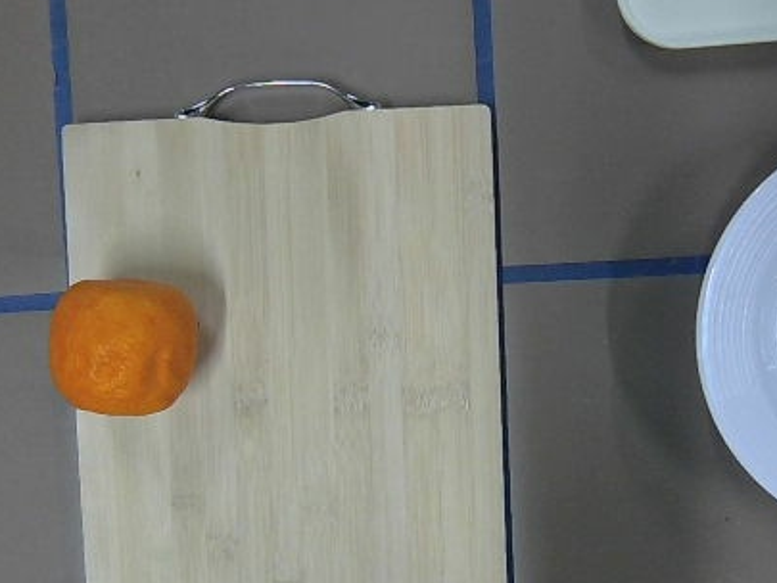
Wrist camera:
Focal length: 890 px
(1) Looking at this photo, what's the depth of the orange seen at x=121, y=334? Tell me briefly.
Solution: The orange seen at x=121, y=334 sits 0.437 meters from the camera.
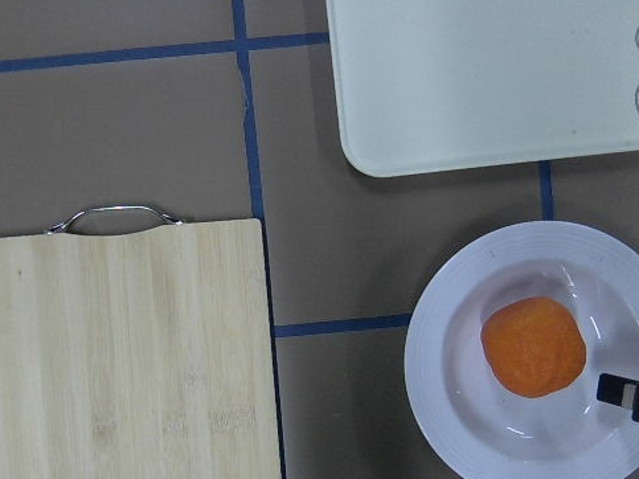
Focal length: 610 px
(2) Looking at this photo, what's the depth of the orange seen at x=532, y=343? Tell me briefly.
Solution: The orange seen at x=532, y=343 sits 0.451 meters from the camera.
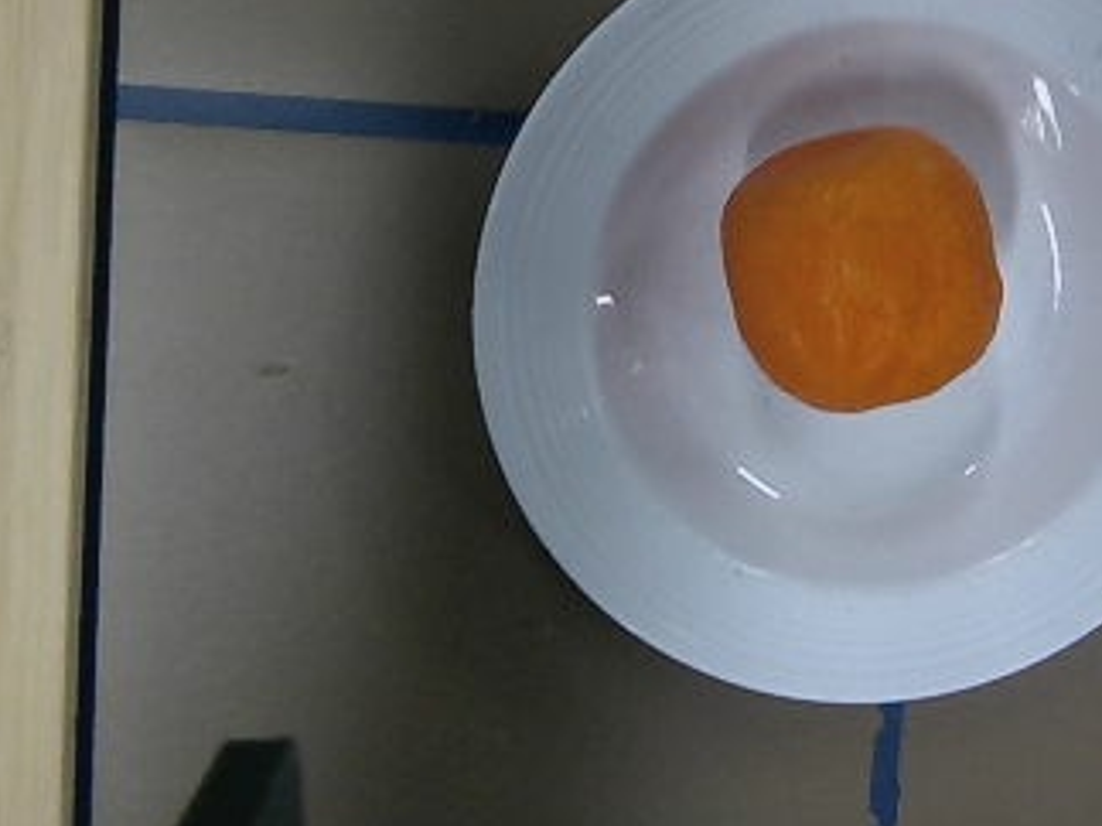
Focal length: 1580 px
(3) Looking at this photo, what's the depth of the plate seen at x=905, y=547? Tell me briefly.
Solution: The plate seen at x=905, y=547 sits 0.458 meters from the camera.
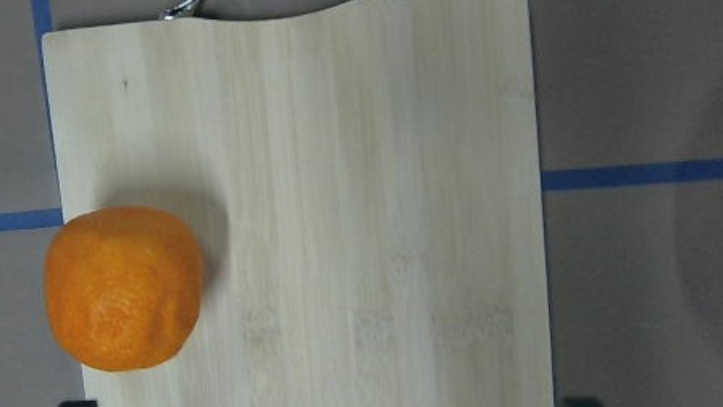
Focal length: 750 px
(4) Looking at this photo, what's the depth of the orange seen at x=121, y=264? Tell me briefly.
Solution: The orange seen at x=121, y=264 sits 0.324 meters from the camera.
